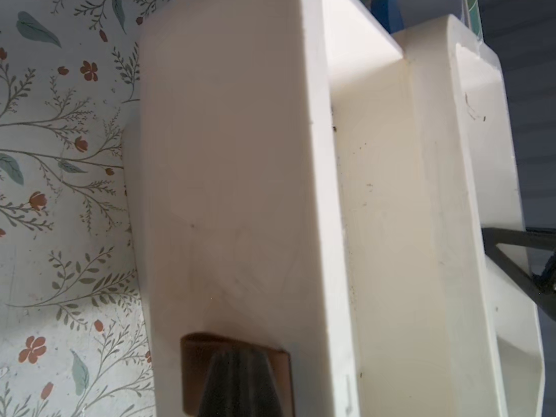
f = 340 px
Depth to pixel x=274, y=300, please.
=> 3.8 inches
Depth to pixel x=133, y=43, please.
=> 11.8 inches
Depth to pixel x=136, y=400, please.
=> 11.3 inches
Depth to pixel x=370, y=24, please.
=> 5.8 inches
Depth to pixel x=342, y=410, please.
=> 3.7 inches
